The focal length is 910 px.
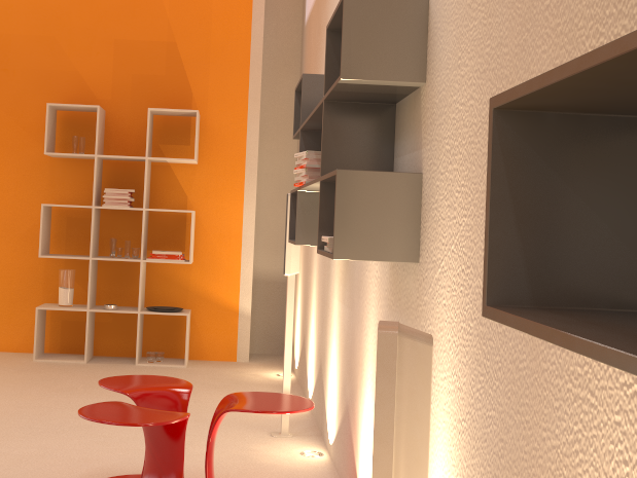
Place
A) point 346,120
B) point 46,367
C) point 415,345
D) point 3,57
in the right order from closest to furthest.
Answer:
point 415,345 → point 346,120 → point 46,367 → point 3,57

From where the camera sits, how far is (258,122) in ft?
24.5

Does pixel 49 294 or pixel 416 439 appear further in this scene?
pixel 49 294

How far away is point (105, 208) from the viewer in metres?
6.96

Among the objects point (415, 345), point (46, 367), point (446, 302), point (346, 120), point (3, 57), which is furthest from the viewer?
point (3, 57)

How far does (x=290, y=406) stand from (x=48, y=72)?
4731 millimetres

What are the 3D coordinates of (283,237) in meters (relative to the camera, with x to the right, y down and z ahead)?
(-0.31, -0.01, 8.01)

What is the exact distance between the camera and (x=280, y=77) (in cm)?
798

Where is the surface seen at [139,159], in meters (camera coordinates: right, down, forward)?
(-1.42, -0.63, 7.13)

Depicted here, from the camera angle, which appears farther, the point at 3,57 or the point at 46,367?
the point at 3,57

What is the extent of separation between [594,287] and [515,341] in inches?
27.6

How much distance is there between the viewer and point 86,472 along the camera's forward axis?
4079mm

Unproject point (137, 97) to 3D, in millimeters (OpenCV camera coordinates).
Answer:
(-1487, -1166, 7364)

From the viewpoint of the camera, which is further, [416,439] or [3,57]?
[3,57]

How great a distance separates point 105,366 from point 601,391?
591 cm

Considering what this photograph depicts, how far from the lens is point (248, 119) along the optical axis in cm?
746

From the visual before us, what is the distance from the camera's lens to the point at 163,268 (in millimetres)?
7415

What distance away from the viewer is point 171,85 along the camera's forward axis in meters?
7.39

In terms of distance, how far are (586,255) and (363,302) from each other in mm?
2633

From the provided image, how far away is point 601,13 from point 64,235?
21.1ft

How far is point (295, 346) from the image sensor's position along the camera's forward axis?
7.09 m

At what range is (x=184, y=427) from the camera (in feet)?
11.2

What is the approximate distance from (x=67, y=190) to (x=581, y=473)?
252 inches
